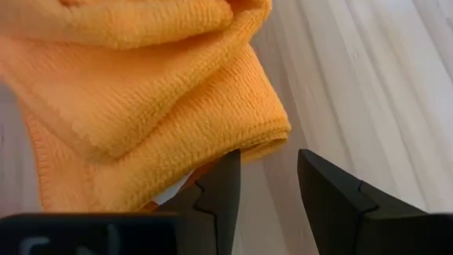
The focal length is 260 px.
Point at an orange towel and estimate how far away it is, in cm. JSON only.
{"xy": [133, 74], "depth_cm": 9.5}
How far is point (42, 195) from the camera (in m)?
0.096
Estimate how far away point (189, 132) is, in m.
0.102
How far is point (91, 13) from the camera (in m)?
0.083
